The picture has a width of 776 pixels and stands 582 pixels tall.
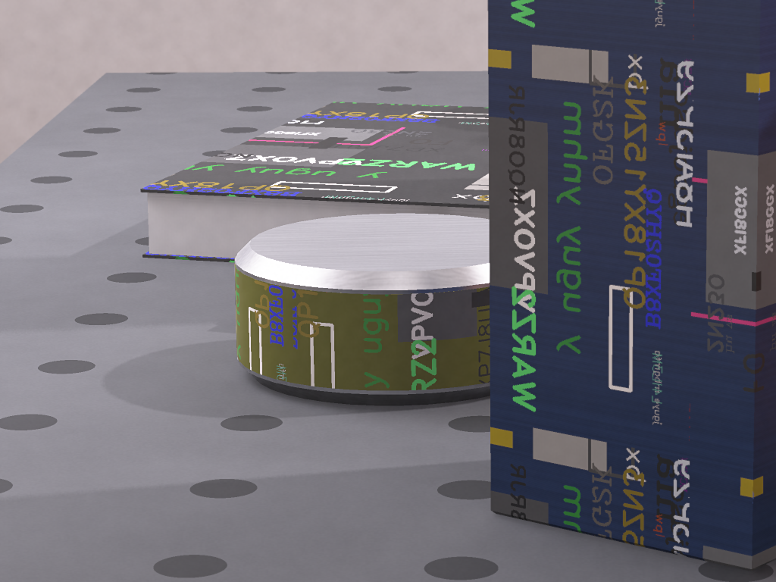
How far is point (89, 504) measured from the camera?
0.626m

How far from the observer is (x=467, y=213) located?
0.856 m

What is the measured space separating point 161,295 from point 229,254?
2.04 inches

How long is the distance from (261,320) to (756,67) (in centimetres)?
20.4

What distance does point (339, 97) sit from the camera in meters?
1.223

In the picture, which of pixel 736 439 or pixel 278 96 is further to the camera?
pixel 278 96

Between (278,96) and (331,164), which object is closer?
(331,164)

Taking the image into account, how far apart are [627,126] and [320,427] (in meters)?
0.149

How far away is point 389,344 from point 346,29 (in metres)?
3.720

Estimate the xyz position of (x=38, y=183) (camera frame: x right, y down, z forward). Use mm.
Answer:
(-129, -40, 1026)

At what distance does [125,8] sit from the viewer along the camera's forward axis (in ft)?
14.524

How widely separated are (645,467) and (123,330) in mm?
247

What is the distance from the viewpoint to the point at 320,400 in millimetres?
712

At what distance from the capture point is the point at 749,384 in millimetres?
564

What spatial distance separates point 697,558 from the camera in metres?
0.581

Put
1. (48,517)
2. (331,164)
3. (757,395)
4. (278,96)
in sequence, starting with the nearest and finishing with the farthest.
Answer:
1. (757,395)
2. (48,517)
3. (331,164)
4. (278,96)

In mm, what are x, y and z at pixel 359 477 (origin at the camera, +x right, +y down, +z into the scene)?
(-7, 43, 644)

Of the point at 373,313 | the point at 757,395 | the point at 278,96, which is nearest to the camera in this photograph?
the point at 757,395

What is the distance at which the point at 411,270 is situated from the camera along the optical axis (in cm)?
70.0

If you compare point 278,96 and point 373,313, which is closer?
point 373,313

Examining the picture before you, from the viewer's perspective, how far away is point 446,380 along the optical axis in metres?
0.703

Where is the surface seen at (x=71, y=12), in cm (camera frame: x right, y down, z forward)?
(-50.6, -44.6, 443.8)

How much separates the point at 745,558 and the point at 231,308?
0.914 feet
